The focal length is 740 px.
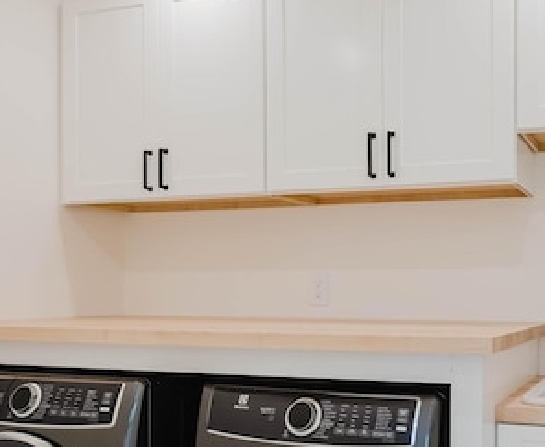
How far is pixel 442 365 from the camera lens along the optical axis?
162cm

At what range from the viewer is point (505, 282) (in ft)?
8.03

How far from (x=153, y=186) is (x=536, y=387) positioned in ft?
4.81

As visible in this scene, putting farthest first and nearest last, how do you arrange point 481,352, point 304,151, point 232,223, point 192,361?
point 232,223 → point 304,151 → point 192,361 → point 481,352

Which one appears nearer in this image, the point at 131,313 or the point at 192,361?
the point at 192,361

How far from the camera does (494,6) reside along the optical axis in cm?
220

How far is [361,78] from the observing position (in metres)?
2.37

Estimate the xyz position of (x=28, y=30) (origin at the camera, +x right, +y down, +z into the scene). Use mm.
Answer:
(-835, -659, 2786)

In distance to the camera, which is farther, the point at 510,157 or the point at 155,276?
the point at 155,276

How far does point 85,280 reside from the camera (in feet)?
9.68

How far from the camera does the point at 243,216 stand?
9.64 ft

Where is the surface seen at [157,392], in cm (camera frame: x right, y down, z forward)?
(-30, 45, 194)

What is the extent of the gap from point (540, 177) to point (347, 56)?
759mm

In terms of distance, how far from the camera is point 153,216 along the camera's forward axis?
3136 mm

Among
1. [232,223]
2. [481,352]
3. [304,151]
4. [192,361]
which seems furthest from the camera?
[232,223]

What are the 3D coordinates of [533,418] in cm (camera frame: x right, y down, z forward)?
(62, 47, 167)

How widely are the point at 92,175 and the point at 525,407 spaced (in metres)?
1.77

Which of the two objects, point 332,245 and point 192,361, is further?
point 332,245

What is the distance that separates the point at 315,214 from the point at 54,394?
1199 mm

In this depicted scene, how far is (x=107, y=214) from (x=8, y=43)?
73 cm

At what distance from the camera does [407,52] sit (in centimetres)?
231

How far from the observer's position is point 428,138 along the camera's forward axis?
7.42 feet

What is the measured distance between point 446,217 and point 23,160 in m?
1.49
